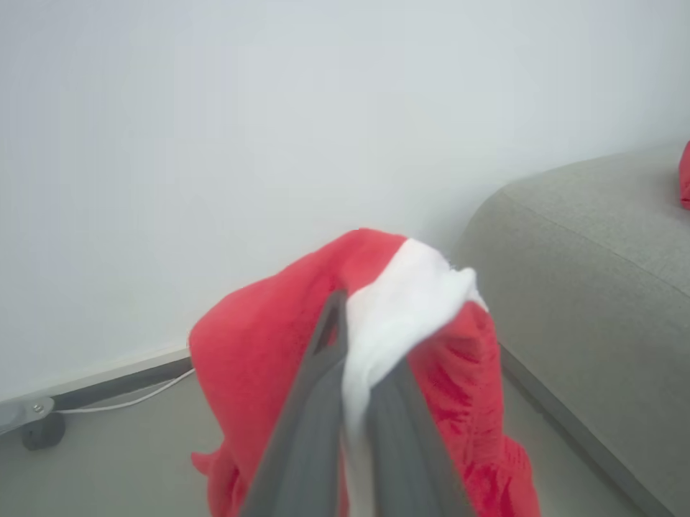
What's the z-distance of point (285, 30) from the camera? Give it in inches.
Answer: about 18.2 in
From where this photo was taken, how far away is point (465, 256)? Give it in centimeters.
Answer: about 64.1 cm
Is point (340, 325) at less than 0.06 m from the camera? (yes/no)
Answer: no
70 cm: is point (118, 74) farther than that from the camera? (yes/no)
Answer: no
